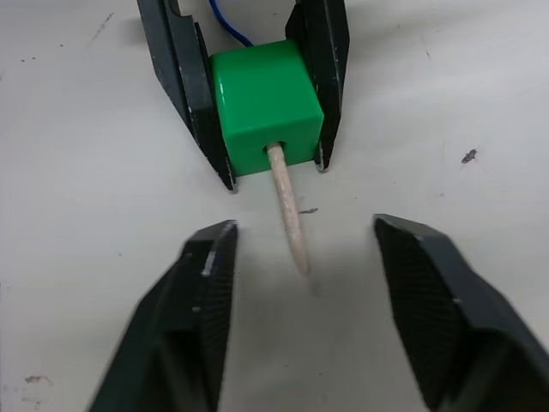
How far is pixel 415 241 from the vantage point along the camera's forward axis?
0.078 m

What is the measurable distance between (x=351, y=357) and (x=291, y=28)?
0.108 m

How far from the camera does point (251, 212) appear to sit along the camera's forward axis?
11.1 cm

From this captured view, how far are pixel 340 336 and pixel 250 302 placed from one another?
28mm

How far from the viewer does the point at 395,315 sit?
91mm

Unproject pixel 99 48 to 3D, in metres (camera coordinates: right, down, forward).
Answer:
(-0.071, -0.063, 0.134)

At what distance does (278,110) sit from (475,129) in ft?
0.251

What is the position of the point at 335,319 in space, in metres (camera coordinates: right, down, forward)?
(0.018, 0.034, 0.098)

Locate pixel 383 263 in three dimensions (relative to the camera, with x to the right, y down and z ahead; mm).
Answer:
(33, 18, 102)

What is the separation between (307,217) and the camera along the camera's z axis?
11.0 centimetres

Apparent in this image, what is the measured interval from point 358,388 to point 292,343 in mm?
21

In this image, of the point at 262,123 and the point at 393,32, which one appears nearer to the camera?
the point at 262,123

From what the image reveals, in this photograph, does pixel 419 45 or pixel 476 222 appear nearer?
pixel 476 222

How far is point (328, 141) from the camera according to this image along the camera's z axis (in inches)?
4.32

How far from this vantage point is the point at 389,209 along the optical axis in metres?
0.110

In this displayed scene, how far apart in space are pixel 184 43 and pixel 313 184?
60 mm

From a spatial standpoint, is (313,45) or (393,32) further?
(393,32)

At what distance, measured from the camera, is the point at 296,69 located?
10.3 centimetres

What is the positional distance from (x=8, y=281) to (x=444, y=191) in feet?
0.477

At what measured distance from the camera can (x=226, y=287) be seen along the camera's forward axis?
3.53 inches

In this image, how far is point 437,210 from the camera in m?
0.110
